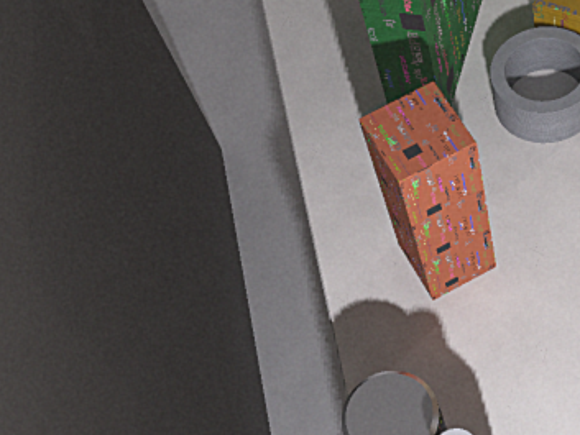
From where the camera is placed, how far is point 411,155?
783 millimetres

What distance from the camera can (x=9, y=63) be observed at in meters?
1.02

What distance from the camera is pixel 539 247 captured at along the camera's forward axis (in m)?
0.93

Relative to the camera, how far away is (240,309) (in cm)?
176.0

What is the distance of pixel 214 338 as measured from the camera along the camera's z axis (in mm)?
1507
